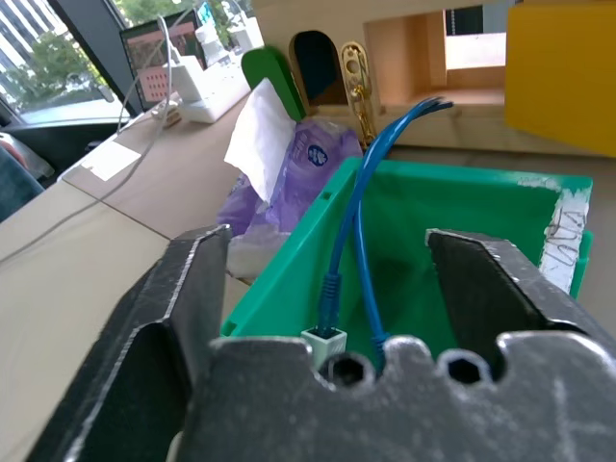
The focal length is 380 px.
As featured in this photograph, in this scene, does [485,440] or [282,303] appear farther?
[282,303]

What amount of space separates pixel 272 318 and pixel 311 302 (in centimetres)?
2.8

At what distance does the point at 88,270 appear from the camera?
396 mm

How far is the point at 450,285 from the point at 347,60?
225mm

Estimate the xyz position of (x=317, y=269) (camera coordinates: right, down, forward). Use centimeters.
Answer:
(0.7, 1.9, 19.3)

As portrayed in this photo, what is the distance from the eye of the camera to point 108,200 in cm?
50.1

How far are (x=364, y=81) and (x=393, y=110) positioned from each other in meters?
0.034

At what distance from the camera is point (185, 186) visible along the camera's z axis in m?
0.442

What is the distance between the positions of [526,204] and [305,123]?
19.2 centimetres

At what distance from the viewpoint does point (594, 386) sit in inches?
2.01

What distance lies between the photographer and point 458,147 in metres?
0.306

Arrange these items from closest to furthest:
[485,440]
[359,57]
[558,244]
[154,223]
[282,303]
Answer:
[485,440], [558,244], [282,303], [359,57], [154,223]

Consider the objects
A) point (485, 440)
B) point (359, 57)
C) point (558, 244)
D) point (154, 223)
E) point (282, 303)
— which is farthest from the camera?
point (154, 223)

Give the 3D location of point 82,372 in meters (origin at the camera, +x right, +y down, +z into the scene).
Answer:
(-0.034, 0.022, 0.058)

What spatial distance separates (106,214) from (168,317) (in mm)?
473

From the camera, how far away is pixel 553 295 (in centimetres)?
6.3

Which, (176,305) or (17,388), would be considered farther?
(17,388)

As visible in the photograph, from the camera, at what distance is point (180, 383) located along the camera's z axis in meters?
0.066

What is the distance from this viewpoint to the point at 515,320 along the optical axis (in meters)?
0.065

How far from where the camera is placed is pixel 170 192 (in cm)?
44.5

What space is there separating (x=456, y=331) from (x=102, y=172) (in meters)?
0.616

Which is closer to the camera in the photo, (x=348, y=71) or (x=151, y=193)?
(x=348, y=71)

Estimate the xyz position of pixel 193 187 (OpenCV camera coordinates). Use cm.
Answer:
(-12.5, -5.1, 43.4)
